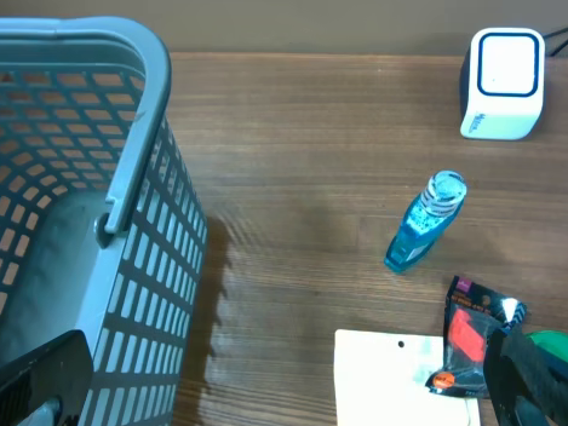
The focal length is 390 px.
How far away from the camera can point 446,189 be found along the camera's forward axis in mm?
325

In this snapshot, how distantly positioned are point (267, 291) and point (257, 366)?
0.287ft

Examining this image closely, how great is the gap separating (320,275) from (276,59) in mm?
364

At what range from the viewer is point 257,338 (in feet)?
1.526

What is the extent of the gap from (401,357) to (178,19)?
581 millimetres

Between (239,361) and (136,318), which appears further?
(239,361)

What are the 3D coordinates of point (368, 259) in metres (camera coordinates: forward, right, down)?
(0.487, 0.105, 0.058)

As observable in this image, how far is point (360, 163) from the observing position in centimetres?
54.2

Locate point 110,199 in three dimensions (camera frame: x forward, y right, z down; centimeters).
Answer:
(23.4, -10.3, -0.8)

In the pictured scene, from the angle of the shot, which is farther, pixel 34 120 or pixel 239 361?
pixel 239 361

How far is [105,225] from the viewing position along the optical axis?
227 millimetres

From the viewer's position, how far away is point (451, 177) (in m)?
0.328

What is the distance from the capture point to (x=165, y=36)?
0.649 metres

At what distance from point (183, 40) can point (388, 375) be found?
1.933 ft

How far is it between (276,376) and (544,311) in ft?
1.027

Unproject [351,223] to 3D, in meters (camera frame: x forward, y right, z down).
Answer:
(0.509, 0.088, 0.013)

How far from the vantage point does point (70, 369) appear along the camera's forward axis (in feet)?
0.288

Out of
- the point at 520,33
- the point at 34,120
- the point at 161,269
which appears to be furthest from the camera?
the point at 520,33

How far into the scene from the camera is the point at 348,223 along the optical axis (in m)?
0.510

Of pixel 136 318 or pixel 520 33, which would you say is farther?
pixel 520 33

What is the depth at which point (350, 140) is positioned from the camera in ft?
1.837

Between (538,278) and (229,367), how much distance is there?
376 mm

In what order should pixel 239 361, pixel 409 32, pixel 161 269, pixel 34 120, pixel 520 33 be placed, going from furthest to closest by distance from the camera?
1. pixel 409 32
2. pixel 520 33
3. pixel 239 361
4. pixel 34 120
5. pixel 161 269
